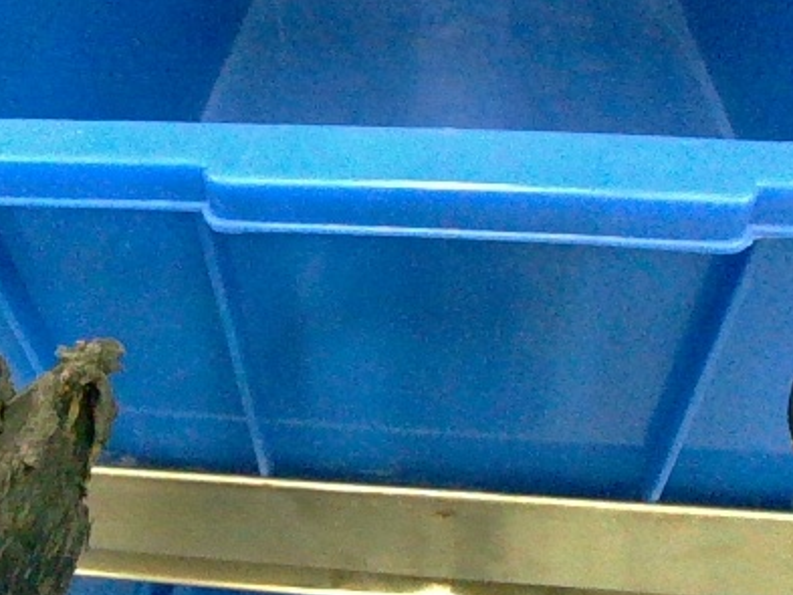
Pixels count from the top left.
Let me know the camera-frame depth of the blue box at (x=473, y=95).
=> 50.8 centimeters from the camera.
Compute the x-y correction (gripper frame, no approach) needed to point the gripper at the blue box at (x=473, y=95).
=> It's 5.1 centimeters to the right and 12.7 centimeters down in the gripper's frame.
